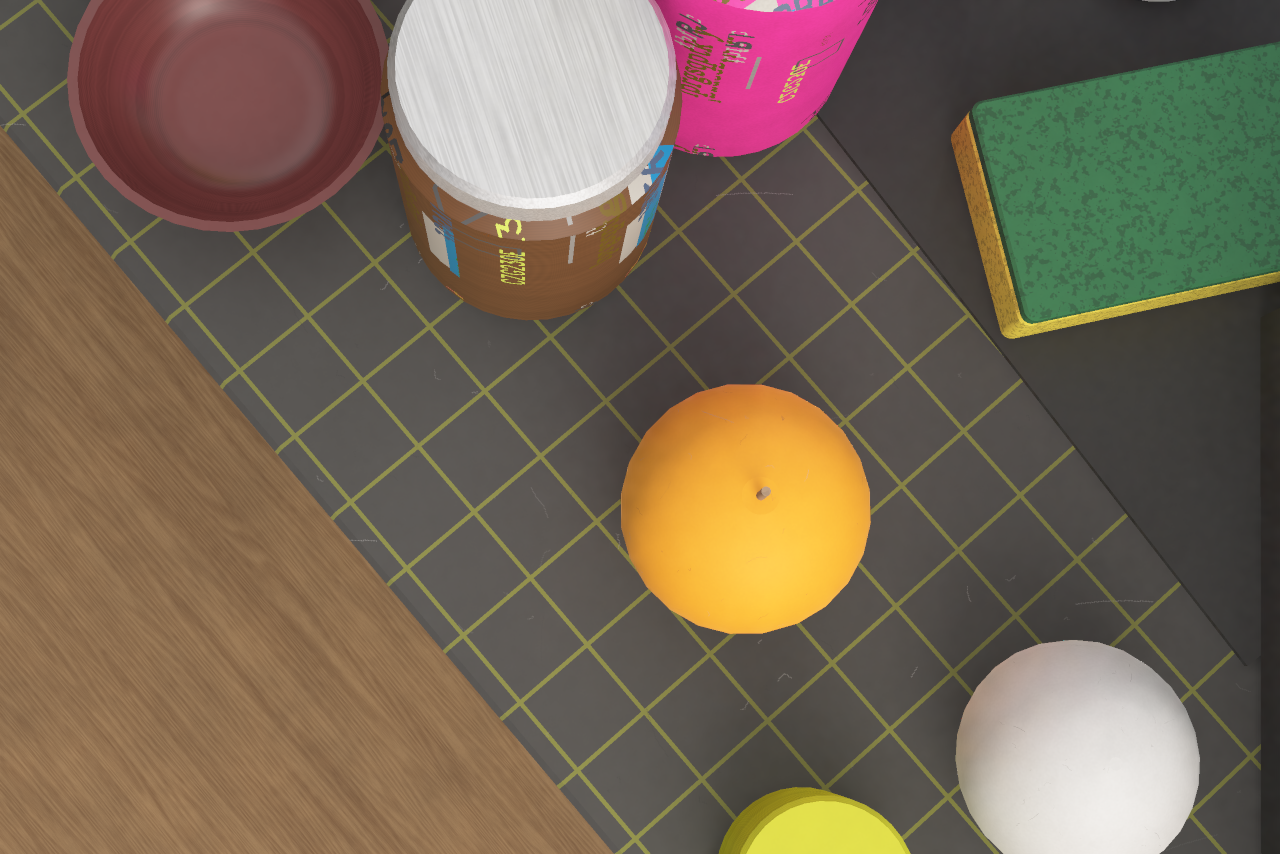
**the depth at the bowl at [227, 104] (mm)? Just the number.**
524

**How far do you reckon the ball at [1077, 753] is from the spot at [113, 426] (mm)? Just the number.**
852

**The spot at [241, 304] and the jar at [531, 144]: which is further from the camera?**
spot at [241, 304]

